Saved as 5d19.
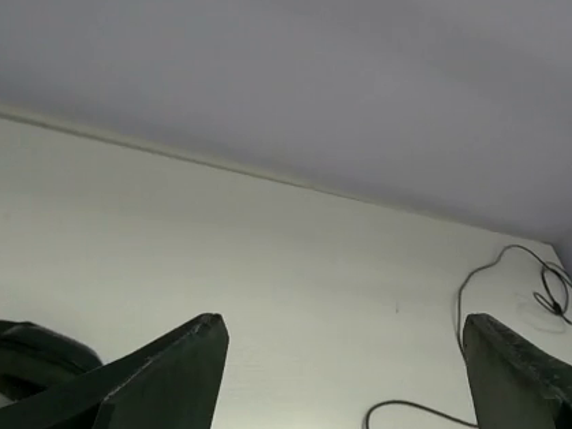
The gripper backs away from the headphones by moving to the right.
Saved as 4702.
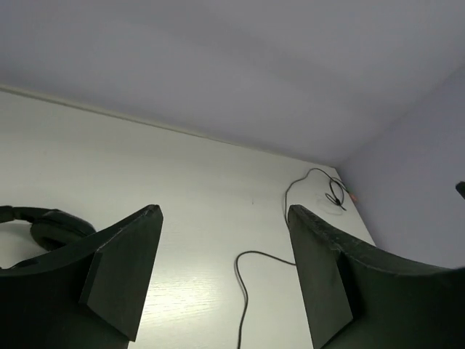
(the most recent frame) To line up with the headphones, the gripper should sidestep left.
